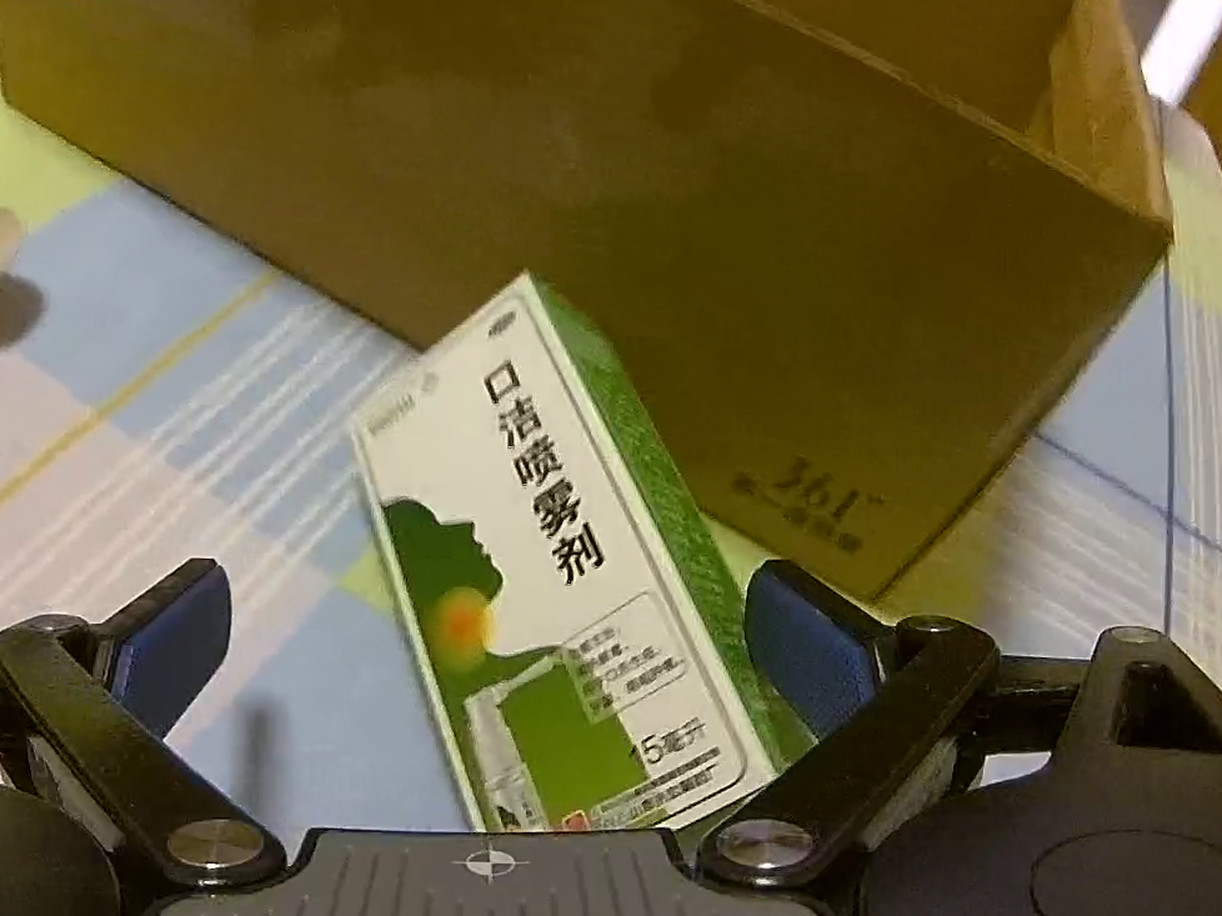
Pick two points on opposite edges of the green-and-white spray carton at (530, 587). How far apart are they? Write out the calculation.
True size ~ 6.1 cm
Endpoints: (411, 644), (699, 507)
Size in the image = sqrt((699 - 411)**2 + (644 - 507)**2) = 319 px
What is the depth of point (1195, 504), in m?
0.271
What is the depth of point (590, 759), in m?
0.141
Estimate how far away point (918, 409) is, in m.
0.178
